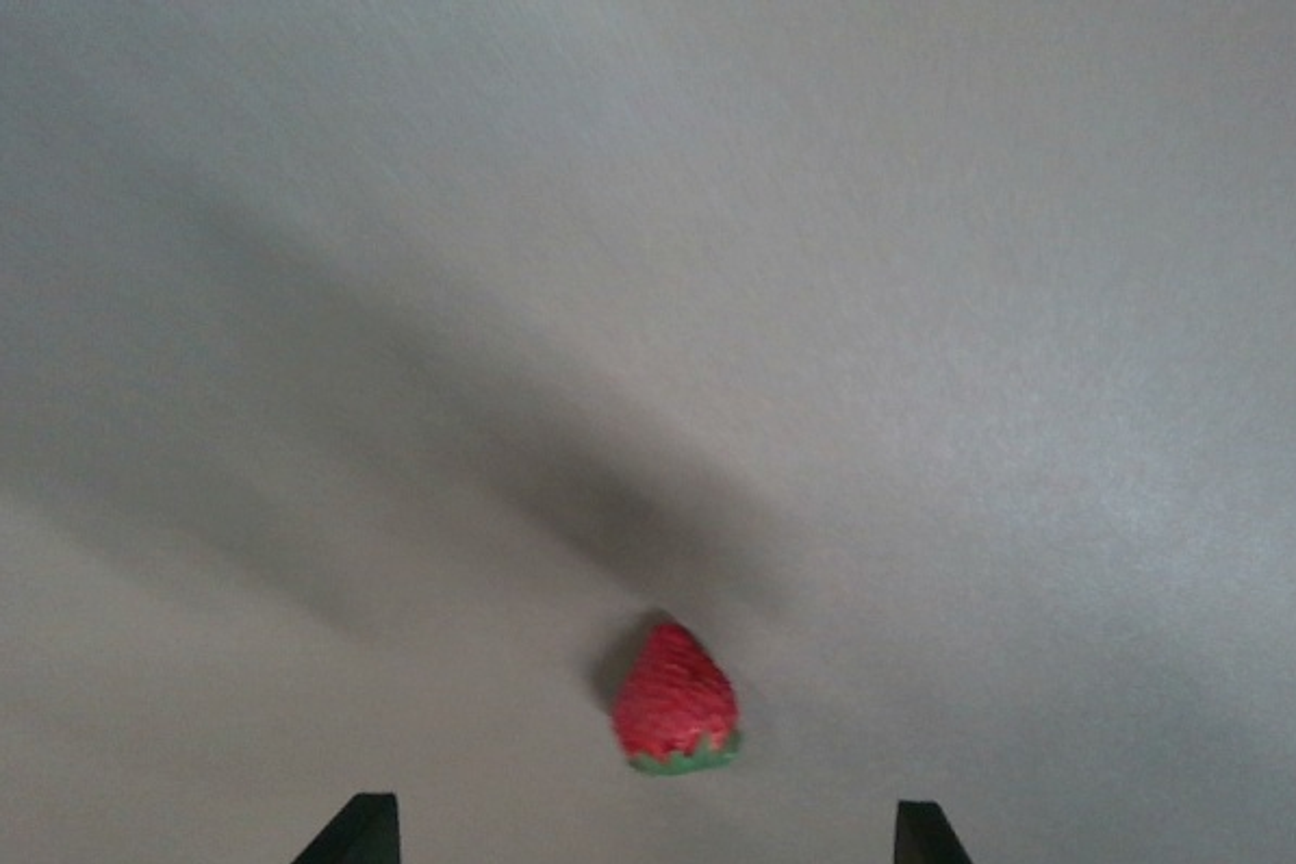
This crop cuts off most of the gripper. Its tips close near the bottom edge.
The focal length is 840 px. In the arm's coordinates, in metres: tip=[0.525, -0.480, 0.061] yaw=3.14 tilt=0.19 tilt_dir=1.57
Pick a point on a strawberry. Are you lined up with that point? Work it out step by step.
Strawberry: at (678, 706)
Spot straight below the gripper: (657, 751)
Offset right in the picture ~ 0.005 m
Offset up in the picture ~ 0.010 m
Picture right, in the arm's axes = (cos(yaw), sin(yaw)) = (cos(3.14), sin(3.14)) = (-1.000, 0.002)
Picture up, in the arm's axes = (-sin(yaw), cos(yaw)) = (-0.002, -1.000)
Move = offset right * picture right + offset up * picture up = 0.005 * (-1.000, 0.002) + 0.010 * (-0.002, -1.000) = (-0.005, -0.010) m
Goal = tip + move = (0.525, -0.480) + (-0.005, -0.010) = (0.520, -0.490) m
Distance to move = sqrt((-0.005)**2 + (-0.010)**2) = 0.011 m
Lined up (within 0.02 m)? 0.011 < 0.02, so yes
